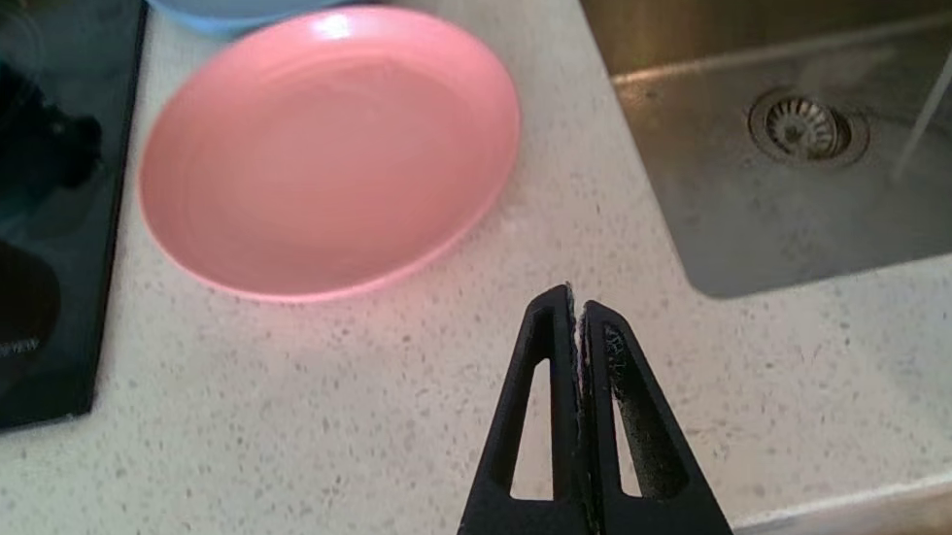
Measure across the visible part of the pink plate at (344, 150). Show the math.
Physical size ≈ 21.0 cm
Edge pixels: (138, 201), (519, 108)
Size in the image = √((519 − 138)² + (201 − 108)²) = 392 px
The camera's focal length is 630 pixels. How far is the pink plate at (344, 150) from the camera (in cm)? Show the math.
Distance from the camera = focal length × physical size / size in the image = 630 × 21.0 / 392 = 33.8 cm
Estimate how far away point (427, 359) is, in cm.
29.7
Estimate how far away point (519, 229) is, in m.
0.330
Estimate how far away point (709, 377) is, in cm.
28.0
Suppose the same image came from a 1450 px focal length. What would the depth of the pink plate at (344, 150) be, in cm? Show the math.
Distance from the camera = focal length × physical size / size in the image = 1450 × 21.0 / 392 = 77.7 cm
